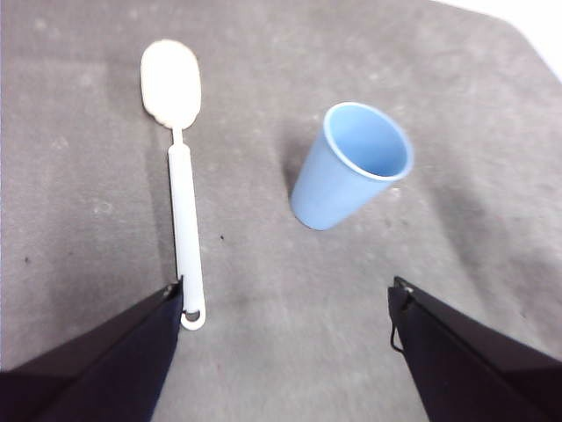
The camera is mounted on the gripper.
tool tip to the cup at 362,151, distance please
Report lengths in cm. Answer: I estimate 27.6 cm.
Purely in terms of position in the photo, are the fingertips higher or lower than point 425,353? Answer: The fingertips are higher in the photo.
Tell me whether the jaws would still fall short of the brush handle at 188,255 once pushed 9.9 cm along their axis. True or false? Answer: True
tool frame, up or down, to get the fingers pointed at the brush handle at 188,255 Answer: It's down.
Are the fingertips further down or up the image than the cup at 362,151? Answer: The fingertips are further down in the image.
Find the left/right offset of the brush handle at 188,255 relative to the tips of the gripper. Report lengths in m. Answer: 0.079 m to the left, approximately.
